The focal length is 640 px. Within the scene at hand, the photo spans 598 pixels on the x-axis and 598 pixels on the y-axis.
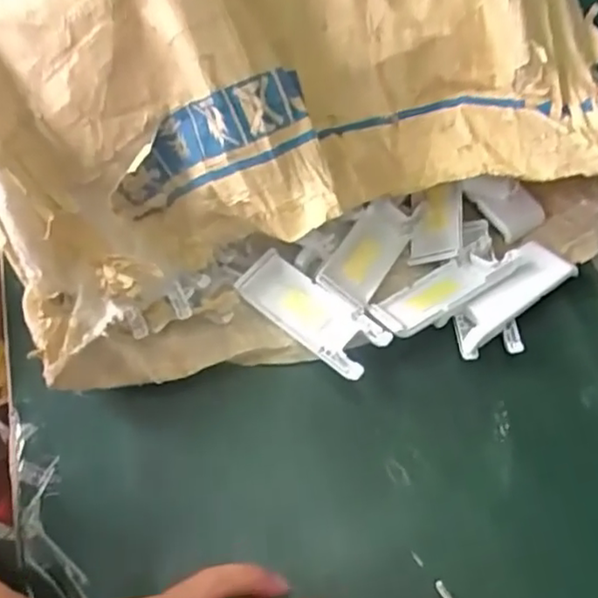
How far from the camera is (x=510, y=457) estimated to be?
0.390 m

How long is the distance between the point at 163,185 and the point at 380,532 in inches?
9.85

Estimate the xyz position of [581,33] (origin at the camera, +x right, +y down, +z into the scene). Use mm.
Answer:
(175, -164, 394)

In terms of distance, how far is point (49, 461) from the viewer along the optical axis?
15.29 inches

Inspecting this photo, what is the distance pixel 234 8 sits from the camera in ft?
1.105

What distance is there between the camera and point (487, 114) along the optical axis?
15.89 inches

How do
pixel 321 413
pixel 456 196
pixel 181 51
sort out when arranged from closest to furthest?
pixel 181 51, pixel 321 413, pixel 456 196

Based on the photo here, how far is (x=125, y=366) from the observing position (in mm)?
397

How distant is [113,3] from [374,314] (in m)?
0.237

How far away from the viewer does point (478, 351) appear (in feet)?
1.355

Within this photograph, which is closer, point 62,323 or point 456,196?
point 62,323

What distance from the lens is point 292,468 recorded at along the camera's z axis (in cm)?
39.1

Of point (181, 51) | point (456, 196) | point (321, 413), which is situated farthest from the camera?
point (456, 196)

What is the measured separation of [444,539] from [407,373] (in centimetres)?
10.5

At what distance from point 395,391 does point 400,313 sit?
5.2 cm

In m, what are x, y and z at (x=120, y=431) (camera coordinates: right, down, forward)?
(-0.112, 0.084, 0.402)

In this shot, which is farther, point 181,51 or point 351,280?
point 351,280

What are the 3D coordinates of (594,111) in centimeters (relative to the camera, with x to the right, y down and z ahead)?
(17.5, -11.1, 37.6)

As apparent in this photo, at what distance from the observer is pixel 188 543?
0.375m

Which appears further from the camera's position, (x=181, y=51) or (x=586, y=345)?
(x=586, y=345)

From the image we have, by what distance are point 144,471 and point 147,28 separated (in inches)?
10.12

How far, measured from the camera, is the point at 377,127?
41.3cm

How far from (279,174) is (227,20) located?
0.279ft
